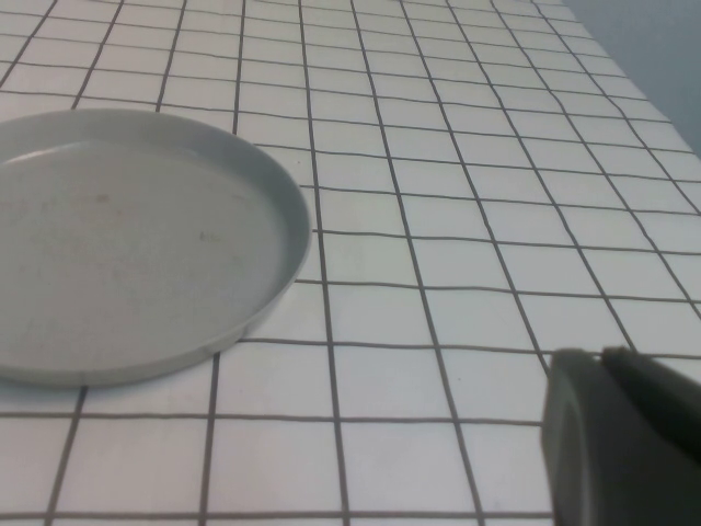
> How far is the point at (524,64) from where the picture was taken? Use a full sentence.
The z-distance from the camera to the point at (524,64) is 55.4 cm.
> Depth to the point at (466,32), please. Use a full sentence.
The distance between the lens and the point at (466,32) is 59.2 cm.
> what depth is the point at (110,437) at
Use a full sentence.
The scene depth at the point at (110,437) is 24.3 cm.
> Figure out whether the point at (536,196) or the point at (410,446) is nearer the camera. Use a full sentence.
Between the point at (410,446) and the point at (536,196), the lens is nearest to the point at (410,446).
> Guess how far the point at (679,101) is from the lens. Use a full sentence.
The estimated depth of the point at (679,101) from the camera is 74.9 cm.
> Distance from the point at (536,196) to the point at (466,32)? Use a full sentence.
In the real scene, the point at (466,32) and the point at (536,196) are separated by 25.2 cm, point to point.
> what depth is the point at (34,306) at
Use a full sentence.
From where the picture was taken, the point at (34,306) is about 28.2 cm away.
